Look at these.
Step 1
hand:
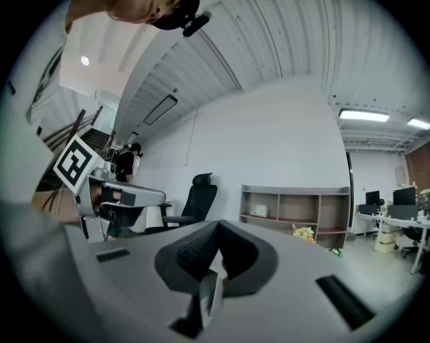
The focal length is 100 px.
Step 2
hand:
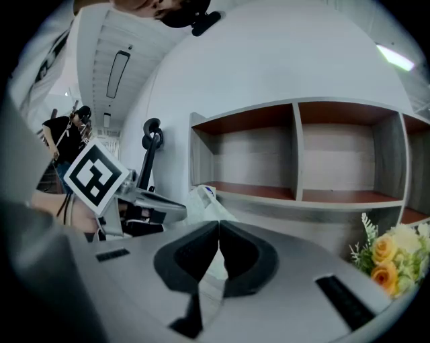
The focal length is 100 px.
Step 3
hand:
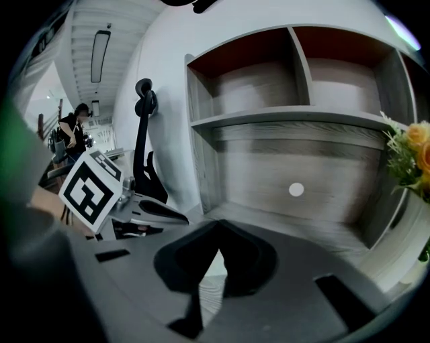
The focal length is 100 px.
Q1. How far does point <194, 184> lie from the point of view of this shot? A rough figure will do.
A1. 22 in.

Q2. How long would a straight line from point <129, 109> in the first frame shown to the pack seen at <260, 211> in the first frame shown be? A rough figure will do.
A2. 135 in.

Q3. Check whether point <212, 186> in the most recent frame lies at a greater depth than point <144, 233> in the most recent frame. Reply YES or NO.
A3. YES.

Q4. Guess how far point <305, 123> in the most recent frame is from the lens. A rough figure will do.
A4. 8 in.

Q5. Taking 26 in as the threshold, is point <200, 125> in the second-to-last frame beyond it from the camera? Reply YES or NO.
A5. NO.

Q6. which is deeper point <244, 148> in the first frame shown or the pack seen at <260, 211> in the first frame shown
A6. Point <244, 148> in the first frame shown.

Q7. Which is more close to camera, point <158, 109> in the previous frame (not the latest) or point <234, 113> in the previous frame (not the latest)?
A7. Point <234, 113> in the previous frame (not the latest).

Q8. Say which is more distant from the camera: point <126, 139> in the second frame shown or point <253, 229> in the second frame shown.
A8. Point <126, 139> in the second frame shown.

